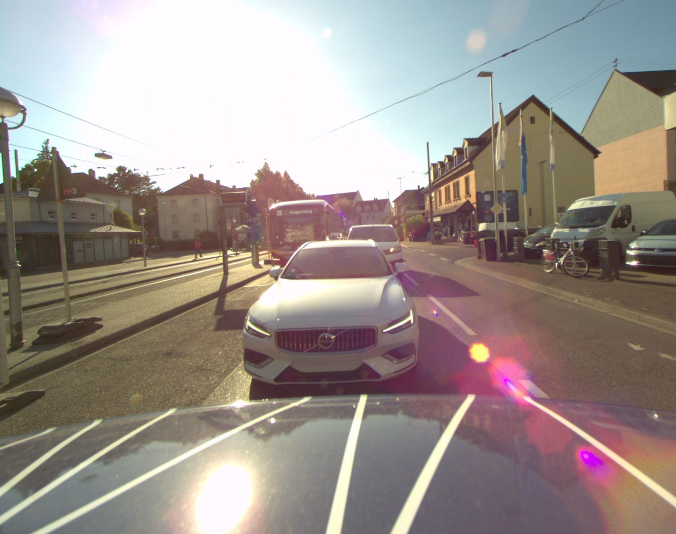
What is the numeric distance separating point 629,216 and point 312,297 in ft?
39.4

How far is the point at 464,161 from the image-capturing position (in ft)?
95.5

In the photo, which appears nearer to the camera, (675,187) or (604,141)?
(675,187)

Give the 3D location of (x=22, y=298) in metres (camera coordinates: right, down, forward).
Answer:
(-11.08, 1.03, 12.46)

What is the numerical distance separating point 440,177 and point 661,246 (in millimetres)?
31862

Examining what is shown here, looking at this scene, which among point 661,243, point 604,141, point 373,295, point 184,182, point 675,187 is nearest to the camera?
point 373,295

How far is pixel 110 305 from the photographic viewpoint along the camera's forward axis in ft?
31.9

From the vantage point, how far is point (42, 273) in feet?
75.2

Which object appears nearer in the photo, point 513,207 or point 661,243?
point 661,243

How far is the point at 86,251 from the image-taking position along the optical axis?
28402 mm

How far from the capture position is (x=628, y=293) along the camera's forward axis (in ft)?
22.1

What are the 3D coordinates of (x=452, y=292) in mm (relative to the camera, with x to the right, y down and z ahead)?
(3146, 677, 8477)

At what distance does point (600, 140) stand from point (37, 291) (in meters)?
48.8

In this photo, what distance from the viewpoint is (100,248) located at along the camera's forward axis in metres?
29.8

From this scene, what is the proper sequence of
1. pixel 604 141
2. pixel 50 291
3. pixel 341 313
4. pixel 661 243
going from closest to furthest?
pixel 341 313
pixel 661 243
pixel 50 291
pixel 604 141

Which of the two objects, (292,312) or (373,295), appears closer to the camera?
(292,312)

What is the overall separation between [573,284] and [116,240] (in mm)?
35763

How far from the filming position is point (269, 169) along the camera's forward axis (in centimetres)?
5746

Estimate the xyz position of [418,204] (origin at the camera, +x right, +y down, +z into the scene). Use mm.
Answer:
(18703, -14191, 70026)

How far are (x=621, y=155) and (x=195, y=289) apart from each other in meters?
42.2

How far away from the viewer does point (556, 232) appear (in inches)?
436

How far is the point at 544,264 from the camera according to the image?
9664 millimetres

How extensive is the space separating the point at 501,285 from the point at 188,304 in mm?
8639
